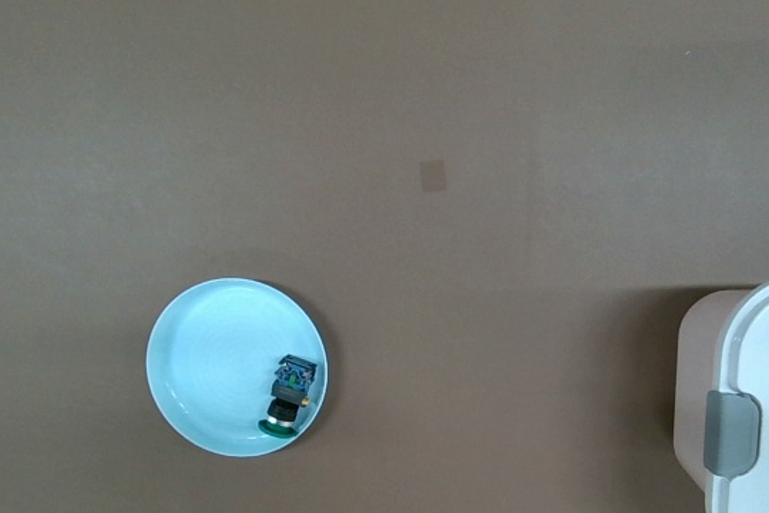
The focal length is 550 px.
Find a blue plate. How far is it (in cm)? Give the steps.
Pixel: (224, 332)
Endpoints: (147, 367), (326, 367)
Size in pixels = 326 - 147 = 179 px
Real size ≈ 18.3 cm
Depth = focal length * real size / size in pixels = 550 * 18.3 / 179 = 56.2 cm
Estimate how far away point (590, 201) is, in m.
0.537
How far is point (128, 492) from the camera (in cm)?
59.9
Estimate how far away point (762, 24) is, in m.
0.508
